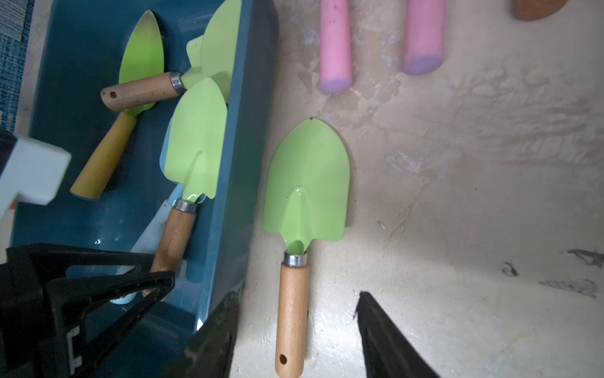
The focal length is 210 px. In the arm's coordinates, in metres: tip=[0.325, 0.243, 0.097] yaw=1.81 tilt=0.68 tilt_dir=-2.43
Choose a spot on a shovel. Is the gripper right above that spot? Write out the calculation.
Shovel: at (309, 172)
Spot straight below the gripper: (335, 268)
Offset right in the image ≈ -0.018 m
Offset up in the image ≈ 0.072 m
Image right, in the arm's axes = (cos(yaw), sin(yaw)) = (cos(1.81), sin(1.81)) = (-0.237, 0.972)
Image up, in the arm's axes = (-sin(yaw), cos(yaw)) = (-0.972, -0.237)
Move = offset right × image right + offset up × image up = -0.018 × (-0.237, 0.972) + 0.072 × (-0.972, -0.237) = (-0.066, -0.035) m
New position = tip + move = (0.325, 0.243) + (-0.066, -0.035) = (0.259, 0.208) m
Distance to move = √((-0.066)² + (-0.035)²) = 0.075 m
Lined up (within 0.02 m)? 0.075 ≥ 0.02, so no
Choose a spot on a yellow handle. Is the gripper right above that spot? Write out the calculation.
Yellow handle: at (89, 185)
Spot straight below the gripper: (335, 268)
Offset right in the image ≈ -0.268 m
Offset up in the image ≈ 0.070 m
Image right, in the arm's axes = (cos(yaw), sin(yaw)) = (cos(1.81), sin(1.81)) = (-0.237, 0.972)
Image up, in the arm's axes = (-sin(yaw), cos(yaw)) = (-0.972, -0.237)
Move = offset right × image right + offset up × image up = -0.268 × (-0.237, 0.972) + 0.070 × (-0.972, -0.237) = (-0.005, -0.277) m
New position = tip + move = (0.325, 0.243) + (-0.005, -0.277) = (0.320, -0.034) m
Distance to move = √((-0.005)² + (-0.277)²) = 0.277 m
Lined up (within 0.02 m)? 0.277 ≥ 0.02, so no
